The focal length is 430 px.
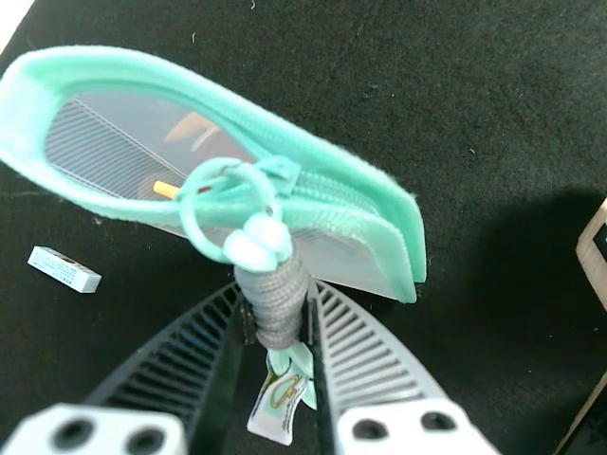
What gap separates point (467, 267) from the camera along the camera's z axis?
28.0 cm

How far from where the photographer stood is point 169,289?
0.327 metres

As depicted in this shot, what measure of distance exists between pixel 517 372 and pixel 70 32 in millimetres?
431

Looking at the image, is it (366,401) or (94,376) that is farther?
(94,376)

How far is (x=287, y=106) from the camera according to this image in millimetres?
320

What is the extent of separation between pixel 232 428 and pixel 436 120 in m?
0.256

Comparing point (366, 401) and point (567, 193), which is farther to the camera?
point (567, 193)

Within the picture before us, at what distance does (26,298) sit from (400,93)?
13.26 inches

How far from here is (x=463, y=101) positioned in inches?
11.49

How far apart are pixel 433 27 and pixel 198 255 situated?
0.768 feet

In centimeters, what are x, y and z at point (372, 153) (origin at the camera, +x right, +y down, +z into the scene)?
(5.5, -4.9, 30.2)

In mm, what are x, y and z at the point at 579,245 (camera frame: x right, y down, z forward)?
(173, 14, 264)

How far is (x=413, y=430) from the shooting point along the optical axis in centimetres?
7.5

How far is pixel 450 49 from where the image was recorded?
297 mm

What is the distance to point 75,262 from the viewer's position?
34.7 cm

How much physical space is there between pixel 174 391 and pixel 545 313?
25.3cm

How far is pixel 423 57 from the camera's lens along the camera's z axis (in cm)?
30.1

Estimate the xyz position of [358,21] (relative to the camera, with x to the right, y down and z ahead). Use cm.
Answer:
(4.7, -14.6, 31.5)

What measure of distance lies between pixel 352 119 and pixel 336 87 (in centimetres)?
2.7

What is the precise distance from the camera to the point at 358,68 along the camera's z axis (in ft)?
1.020
